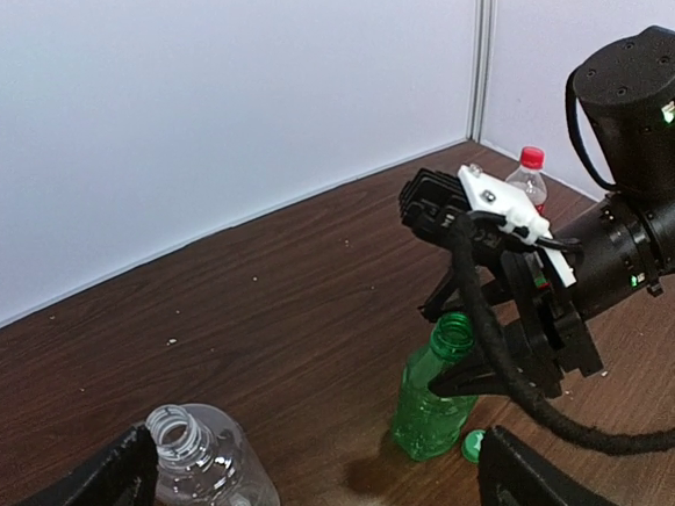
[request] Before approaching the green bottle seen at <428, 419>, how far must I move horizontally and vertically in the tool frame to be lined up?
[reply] 0.081 m to the right, then 0.131 m down
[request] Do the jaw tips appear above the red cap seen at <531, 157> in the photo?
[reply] No
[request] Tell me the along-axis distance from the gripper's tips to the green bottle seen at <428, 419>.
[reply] 0.122 m
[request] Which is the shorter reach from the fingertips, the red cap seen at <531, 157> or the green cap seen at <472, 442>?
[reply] The green cap
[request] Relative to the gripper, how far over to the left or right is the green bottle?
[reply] 0.081 m to the right
